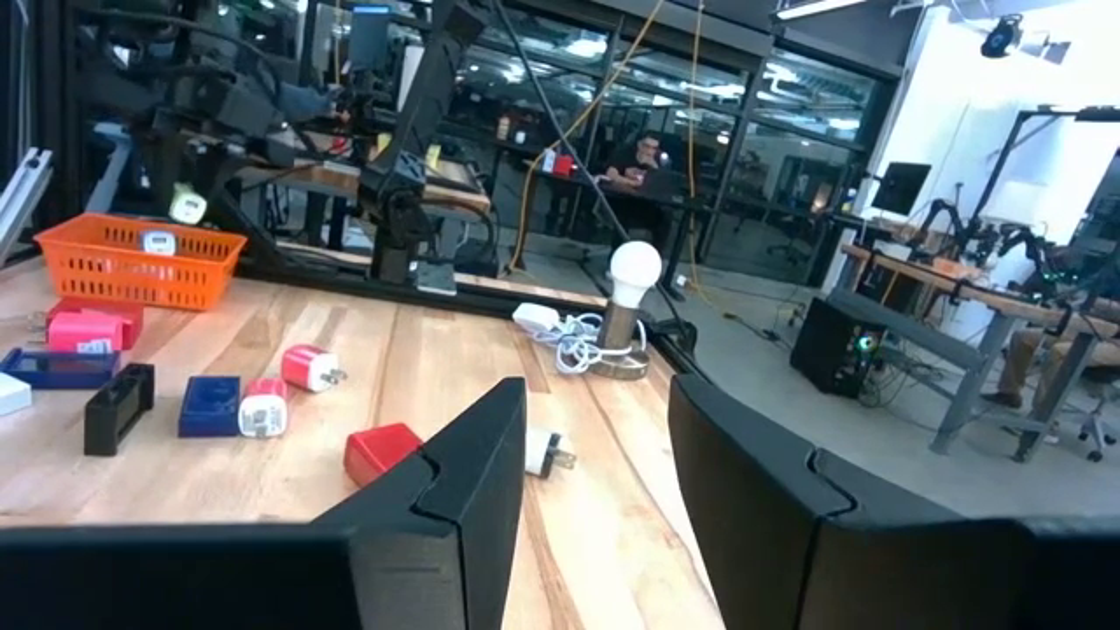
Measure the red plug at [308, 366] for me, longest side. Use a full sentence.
In real life, the red plug at [308, 366] is about 52 mm long.
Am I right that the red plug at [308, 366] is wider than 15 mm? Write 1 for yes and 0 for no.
1
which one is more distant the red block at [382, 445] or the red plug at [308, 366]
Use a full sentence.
Checking the red block at [382, 445] against the red plug at [308, 366], the farther from the camera turns out to be the red plug.
